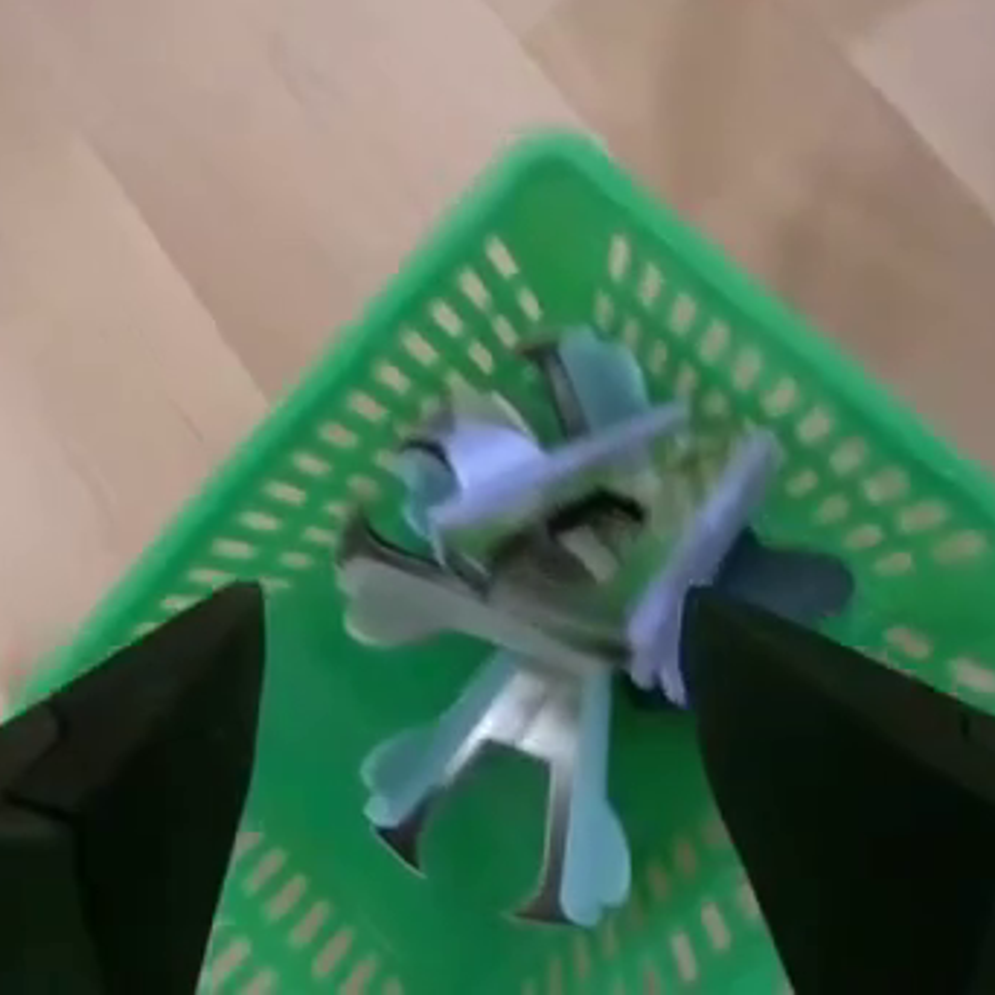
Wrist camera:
How far from the tips of my gripper is the green bin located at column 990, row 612? Answer: 79 millimeters, roughly.
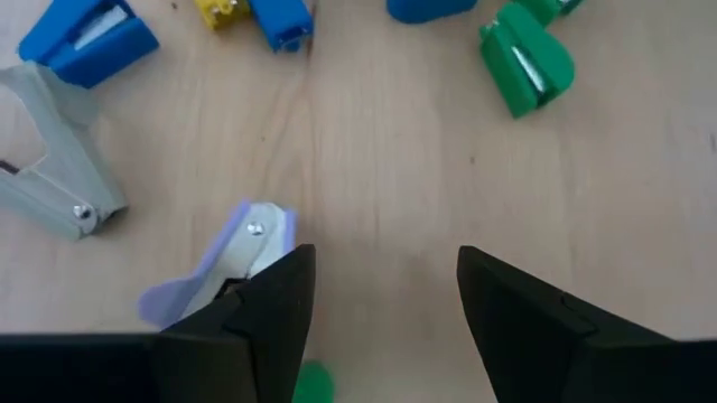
How far from the tips of my gripper is the purple staple remover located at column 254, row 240? Answer: 47 millimeters, roughly.
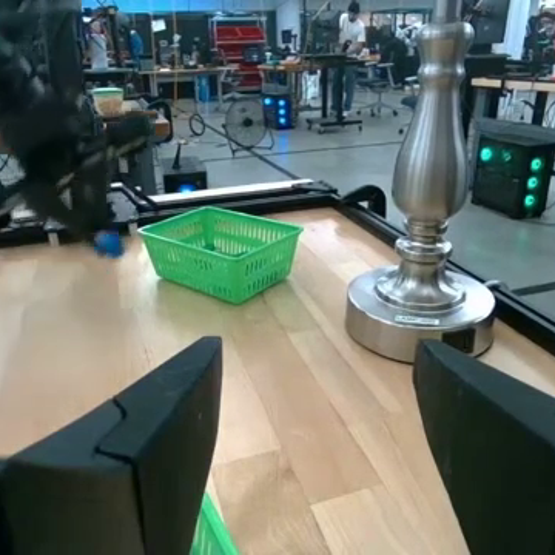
How far from the tips of my gripper is the green bin located at column 211, row 261? Answer: 392 millimeters, roughly.
